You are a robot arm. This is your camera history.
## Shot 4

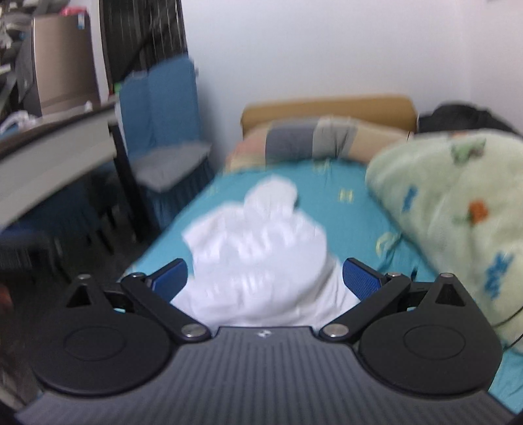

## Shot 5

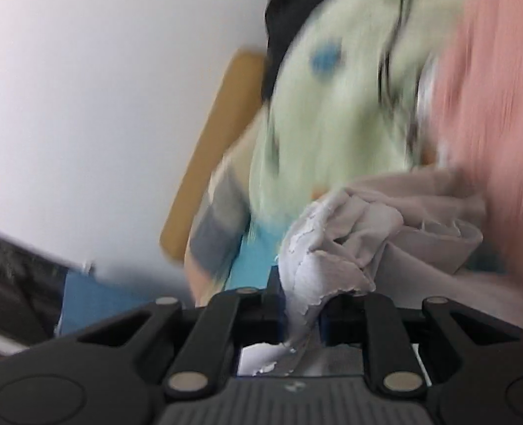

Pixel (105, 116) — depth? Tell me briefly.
Approximately 126.0 centimeters.

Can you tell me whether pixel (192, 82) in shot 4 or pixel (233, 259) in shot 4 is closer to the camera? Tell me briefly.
Pixel (233, 259) in shot 4 is in front.

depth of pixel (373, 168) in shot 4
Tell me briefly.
Its depth is about 50.8 centimeters.

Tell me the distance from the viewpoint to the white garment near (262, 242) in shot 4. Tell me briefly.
Somewhere near 36.5 centimeters.

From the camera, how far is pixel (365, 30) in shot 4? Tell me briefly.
Around 84.9 centimeters.

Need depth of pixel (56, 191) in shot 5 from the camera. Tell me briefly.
Its depth is about 136.8 centimeters.

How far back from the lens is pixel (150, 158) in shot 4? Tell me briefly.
106.2 centimeters from the camera.

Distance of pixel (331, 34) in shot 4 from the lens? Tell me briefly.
Roughly 91.1 centimeters from the viewpoint.

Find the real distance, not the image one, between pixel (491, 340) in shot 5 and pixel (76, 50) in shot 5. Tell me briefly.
Just about 142.9 centimeters.

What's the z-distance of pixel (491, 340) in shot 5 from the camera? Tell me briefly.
It's about 6.9 centimeters away.

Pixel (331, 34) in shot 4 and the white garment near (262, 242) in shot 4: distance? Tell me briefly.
Looks like 106.6 centimeters.

